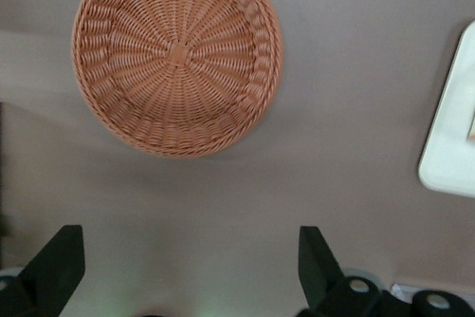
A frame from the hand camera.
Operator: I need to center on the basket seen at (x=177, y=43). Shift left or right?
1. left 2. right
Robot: 1
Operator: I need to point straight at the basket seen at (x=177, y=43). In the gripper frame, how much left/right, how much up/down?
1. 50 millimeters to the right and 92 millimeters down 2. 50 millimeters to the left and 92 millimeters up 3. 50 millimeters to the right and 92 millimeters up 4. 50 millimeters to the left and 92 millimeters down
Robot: 2
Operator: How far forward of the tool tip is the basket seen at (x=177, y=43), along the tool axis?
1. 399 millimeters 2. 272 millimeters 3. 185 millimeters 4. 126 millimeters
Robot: 1
